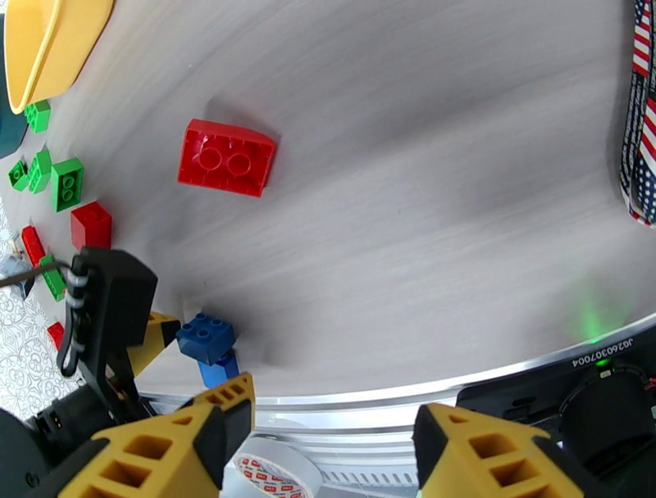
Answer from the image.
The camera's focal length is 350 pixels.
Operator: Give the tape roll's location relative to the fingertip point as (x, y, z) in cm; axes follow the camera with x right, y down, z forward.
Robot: (-3.1, 14.6, 17.2)
